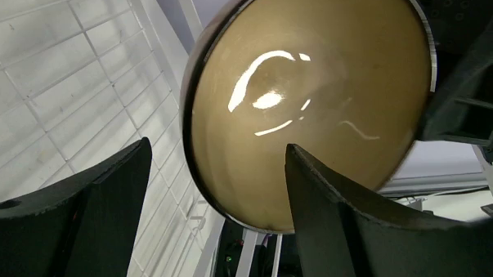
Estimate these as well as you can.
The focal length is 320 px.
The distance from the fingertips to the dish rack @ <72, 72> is 22.2 cm.
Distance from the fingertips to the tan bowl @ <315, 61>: 6.7 cm.
